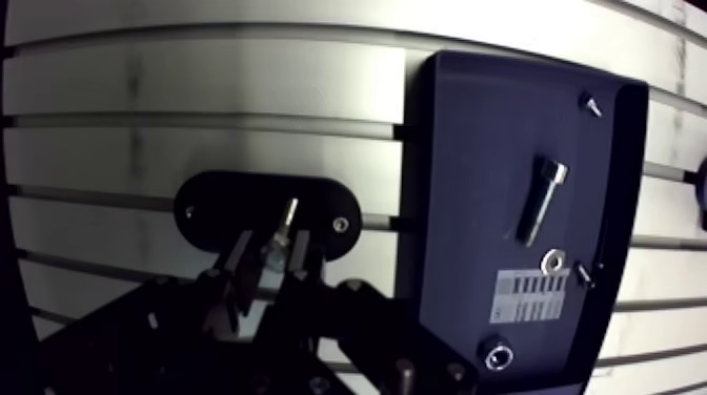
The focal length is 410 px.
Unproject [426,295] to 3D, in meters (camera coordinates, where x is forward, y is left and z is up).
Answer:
(0.223, -0.044, -0.050)

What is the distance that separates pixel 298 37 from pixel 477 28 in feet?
0.314

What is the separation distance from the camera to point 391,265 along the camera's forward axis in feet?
0.742

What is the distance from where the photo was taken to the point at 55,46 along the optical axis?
0.196m

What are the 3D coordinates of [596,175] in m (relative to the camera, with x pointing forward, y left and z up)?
(0.206, -0.146, 0.019)

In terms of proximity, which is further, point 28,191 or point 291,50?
point 28,191

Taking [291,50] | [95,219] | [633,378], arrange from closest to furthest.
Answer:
[291,50]
[95,219]
[633,378]

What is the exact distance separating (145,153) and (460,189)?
17.7 centimetres

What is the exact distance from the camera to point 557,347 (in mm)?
234

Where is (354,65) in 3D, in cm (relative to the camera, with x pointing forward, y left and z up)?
(19.8, -0.2, 7.3)

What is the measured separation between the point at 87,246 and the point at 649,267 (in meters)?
0.389

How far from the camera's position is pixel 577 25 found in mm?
189

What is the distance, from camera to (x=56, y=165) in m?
0.211

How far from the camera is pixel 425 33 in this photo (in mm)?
193

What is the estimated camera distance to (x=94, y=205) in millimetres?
219

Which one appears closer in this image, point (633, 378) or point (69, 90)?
point (69, 90)

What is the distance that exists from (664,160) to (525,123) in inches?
4.61

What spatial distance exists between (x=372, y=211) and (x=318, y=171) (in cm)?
3.6

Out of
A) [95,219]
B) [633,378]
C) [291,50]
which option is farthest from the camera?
[633,378]

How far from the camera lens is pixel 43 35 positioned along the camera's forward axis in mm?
188

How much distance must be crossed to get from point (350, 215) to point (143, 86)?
139 mm

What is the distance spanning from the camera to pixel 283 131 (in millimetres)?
209
